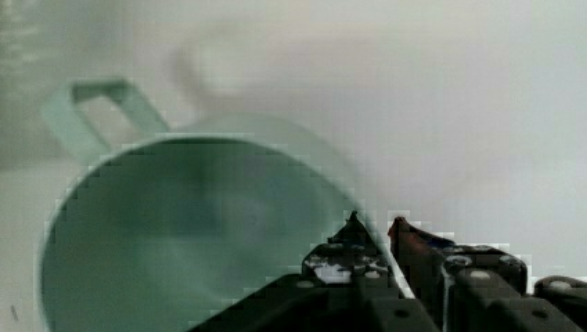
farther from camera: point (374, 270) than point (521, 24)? no
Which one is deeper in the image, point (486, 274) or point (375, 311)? It would be point (486, 274).
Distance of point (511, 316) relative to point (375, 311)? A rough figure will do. The distance is about 1 in.
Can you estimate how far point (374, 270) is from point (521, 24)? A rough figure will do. My estimate is 6 in.
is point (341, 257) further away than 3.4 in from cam yes
